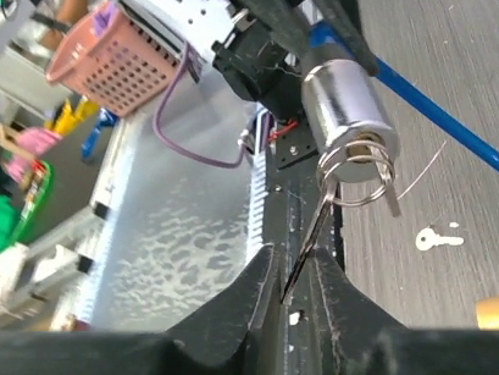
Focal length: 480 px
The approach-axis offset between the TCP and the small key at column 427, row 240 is 0.168 m.
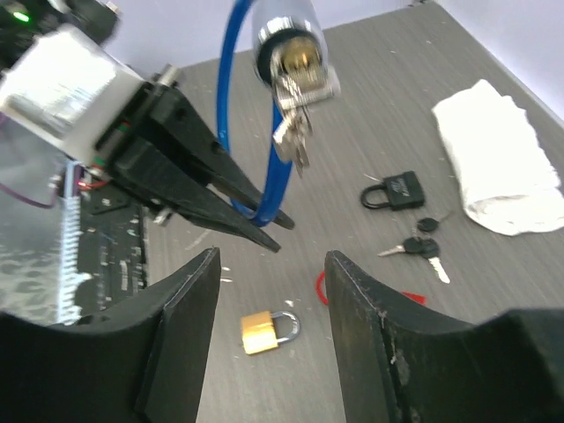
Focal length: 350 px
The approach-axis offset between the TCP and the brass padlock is 0.077 m.
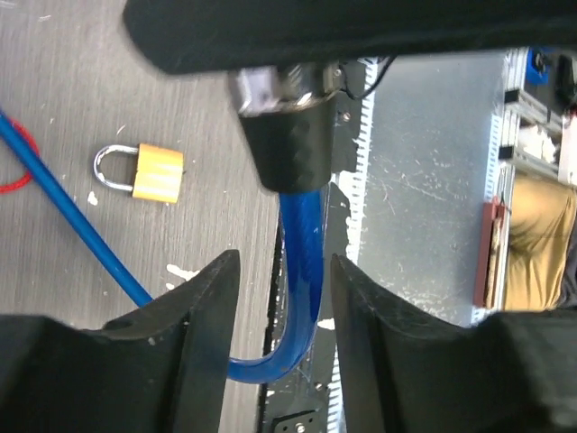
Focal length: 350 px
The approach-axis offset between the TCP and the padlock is 0.149 m.
